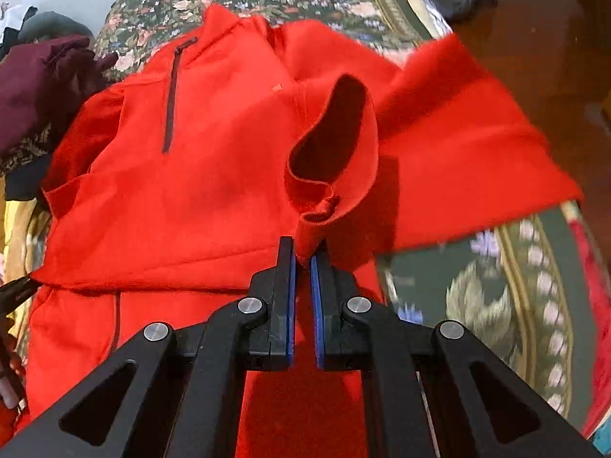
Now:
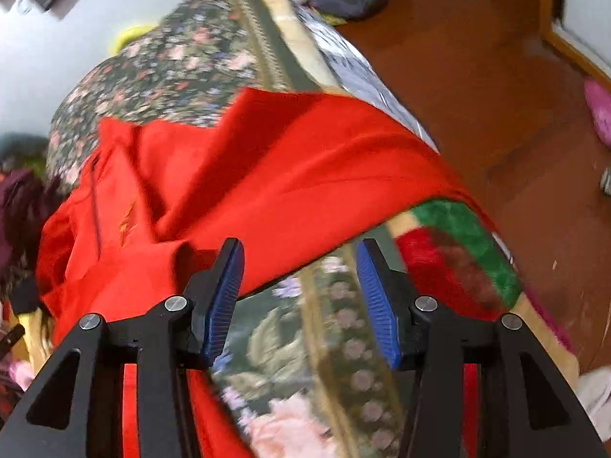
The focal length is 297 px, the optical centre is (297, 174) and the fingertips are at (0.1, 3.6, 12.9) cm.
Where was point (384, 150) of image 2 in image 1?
[537, 145]
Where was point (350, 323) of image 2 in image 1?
[548, 288]
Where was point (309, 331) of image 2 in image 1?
[514, 290]
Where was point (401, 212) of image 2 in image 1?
[566, 202]
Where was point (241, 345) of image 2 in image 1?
[436, 300]
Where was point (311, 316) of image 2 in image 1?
[513, 275]
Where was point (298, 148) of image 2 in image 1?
[472, 112]
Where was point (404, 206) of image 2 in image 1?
[567, 198]
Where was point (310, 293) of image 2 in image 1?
[509, 252]
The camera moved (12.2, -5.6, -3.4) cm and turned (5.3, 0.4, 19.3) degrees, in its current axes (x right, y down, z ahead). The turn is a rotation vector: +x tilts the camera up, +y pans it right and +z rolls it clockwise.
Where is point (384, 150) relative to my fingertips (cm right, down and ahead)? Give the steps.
In image 1: (537, 145)
Lens distortion: too large to triangulate
Depth ≈ 23.6 cm
Right of the camera ≈ 7.1 cm
Down from the camera ≈ -2.0 cm
Offset = (right, down, depth) - fingertips = (7.1, -2.0, 23.6) - (0.1, 3.6, 12.9) = (7.0, -5.6, 10.7) cm
Would the fingertips close on that exact spot? no
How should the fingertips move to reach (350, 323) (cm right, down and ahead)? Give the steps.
In image 1: (548, 288)
Lens distortion: too large to triangulate
Depth ≈ 14.1 cm
Right of the camera ≈ 2.8 cm
Down from the camera ≈ 7.9 cm
Offset = (right, down, depth) - fingertips = (2.8, 7.9, 14.1) - (0.1, 3.6, 12.9) = (2.7, 4.3, 1.2) cm
Would the fingertips close on that exact spot? no
